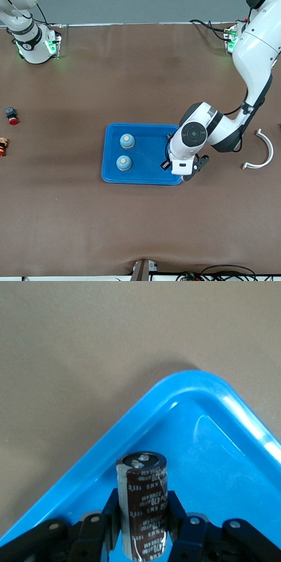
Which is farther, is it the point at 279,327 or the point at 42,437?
the point at 42,437

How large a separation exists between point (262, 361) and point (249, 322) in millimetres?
31

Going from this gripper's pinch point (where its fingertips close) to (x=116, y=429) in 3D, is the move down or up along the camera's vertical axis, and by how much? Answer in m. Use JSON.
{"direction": "up", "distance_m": 0.058}

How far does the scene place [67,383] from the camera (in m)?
0.184

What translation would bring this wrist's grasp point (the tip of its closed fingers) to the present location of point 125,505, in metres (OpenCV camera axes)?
(-0.012, -0.016, -0.035)

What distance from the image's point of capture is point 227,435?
0.178m

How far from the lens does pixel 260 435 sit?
144 millimetres

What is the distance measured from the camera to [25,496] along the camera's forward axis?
8.36 inches

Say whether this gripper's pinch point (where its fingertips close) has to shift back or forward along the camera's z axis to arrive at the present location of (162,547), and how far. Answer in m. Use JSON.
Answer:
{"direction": "back", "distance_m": 0.030}

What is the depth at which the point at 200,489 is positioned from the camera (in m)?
0.194

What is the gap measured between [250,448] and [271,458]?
2.0 cm

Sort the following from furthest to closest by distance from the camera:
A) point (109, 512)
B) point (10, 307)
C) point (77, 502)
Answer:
point (77, 502), point (10, 307), point (109, 512)

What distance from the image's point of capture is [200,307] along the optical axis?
0.535 ft

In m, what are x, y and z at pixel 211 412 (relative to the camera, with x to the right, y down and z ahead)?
(0.055, -0.007, 0.172)

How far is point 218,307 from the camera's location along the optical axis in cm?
16.2

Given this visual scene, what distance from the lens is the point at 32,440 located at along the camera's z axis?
0.199 m

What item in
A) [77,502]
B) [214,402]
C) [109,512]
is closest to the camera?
[109,512]

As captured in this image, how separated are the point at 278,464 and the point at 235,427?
0.127 feet

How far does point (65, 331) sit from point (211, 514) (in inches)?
7.67

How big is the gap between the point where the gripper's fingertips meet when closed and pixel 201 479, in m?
0.058

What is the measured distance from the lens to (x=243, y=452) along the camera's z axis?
18.0 centimetres

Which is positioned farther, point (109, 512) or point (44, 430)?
point (44, 430)

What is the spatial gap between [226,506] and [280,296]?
0.569 ft

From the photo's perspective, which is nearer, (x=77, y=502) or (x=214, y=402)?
(x=214, y=402)

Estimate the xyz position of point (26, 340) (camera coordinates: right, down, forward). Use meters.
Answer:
(-0.086, -0.061, 0.179)

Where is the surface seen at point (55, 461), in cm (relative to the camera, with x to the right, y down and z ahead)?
(-7.3, 3.5, 20.2)

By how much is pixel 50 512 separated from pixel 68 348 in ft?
0.412
